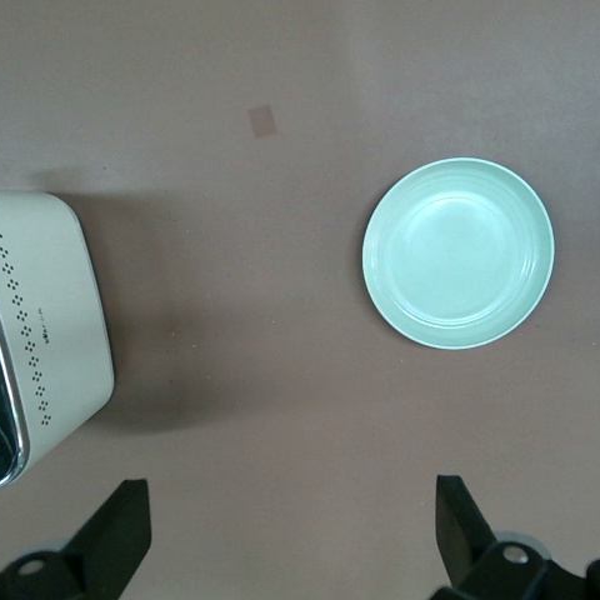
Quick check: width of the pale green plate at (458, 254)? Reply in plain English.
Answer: 202 millimetres wide.
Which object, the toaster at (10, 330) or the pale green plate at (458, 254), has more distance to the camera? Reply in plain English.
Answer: The pale green plate, I'd say.
